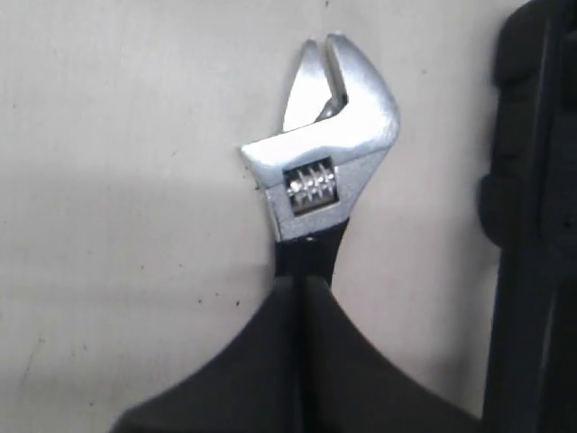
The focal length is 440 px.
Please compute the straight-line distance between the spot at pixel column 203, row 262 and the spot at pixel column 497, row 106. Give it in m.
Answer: about 0.114 m
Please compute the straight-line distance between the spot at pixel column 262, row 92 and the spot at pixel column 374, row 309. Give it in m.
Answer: about 0.084 m
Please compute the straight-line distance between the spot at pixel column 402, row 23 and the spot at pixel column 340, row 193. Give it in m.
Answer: about 0.058 m
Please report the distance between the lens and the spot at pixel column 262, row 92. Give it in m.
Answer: about 0.140 m
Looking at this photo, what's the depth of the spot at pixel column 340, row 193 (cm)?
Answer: about 14.6 cm
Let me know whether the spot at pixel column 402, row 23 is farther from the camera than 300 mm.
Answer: no
